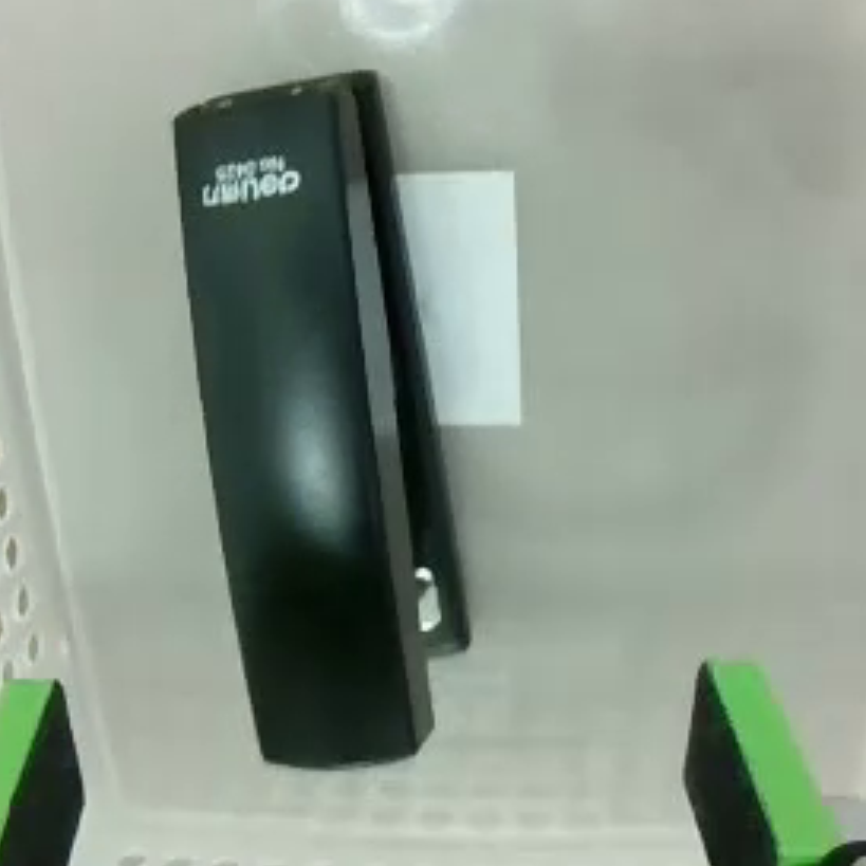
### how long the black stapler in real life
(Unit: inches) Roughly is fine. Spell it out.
Four inches

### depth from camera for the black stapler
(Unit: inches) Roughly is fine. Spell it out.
Seven inches

